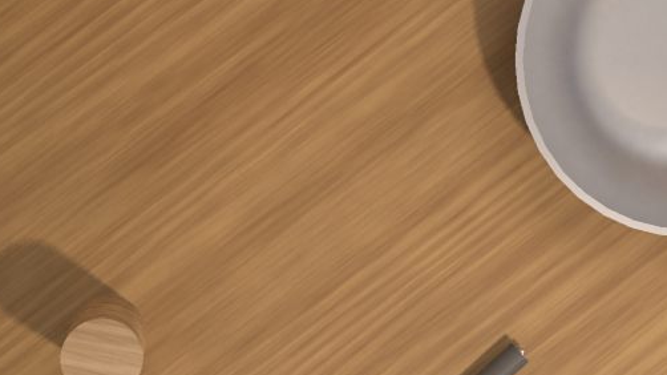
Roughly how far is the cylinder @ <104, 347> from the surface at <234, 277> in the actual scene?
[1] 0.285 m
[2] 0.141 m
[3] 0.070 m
[3]
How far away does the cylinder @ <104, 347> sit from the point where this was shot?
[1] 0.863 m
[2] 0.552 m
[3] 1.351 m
[2]
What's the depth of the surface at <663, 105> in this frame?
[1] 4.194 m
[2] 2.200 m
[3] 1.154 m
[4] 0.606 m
[4]
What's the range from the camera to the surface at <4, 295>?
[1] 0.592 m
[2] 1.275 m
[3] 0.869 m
[1]
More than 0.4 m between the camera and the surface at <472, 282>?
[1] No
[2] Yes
[2]
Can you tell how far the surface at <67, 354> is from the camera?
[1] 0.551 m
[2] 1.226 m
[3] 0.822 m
[1]
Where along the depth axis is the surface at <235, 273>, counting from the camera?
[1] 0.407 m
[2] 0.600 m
[2]
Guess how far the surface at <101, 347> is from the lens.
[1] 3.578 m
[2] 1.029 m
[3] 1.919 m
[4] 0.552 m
[4]
